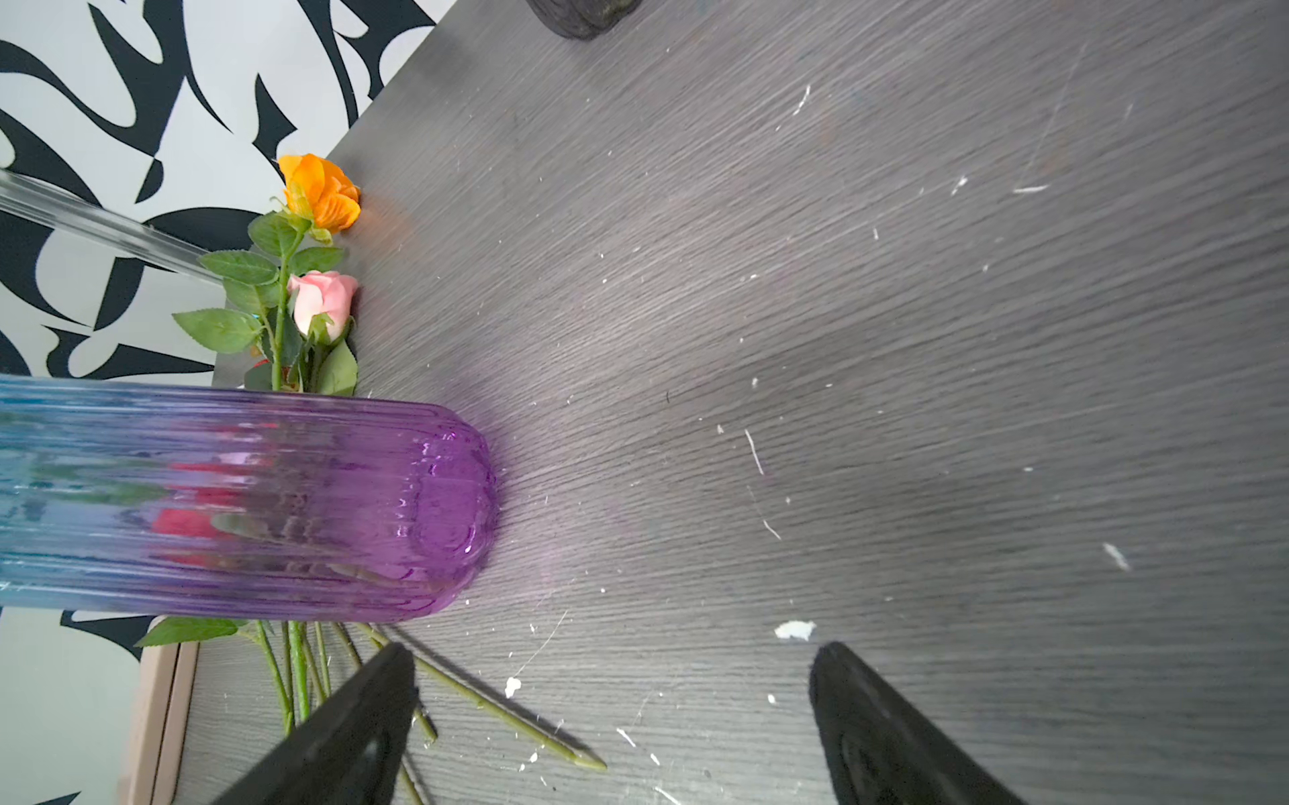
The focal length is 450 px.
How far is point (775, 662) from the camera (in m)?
0.148
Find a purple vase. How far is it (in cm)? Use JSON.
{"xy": [185, 501], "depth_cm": 16.9}
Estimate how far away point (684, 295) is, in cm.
19.9
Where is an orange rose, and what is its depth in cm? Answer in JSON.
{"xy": [319, 188], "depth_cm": 41.2}
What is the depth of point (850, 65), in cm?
17.5
